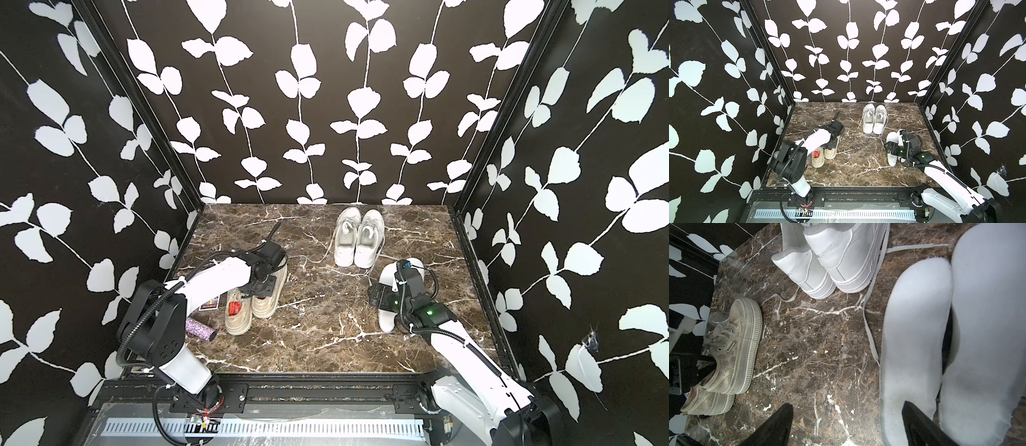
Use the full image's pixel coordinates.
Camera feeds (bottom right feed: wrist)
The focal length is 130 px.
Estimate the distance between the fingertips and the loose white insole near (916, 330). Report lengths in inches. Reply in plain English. The gap between the jaw tips and the loose white insole near (916, 330) is about 5.5 inches.
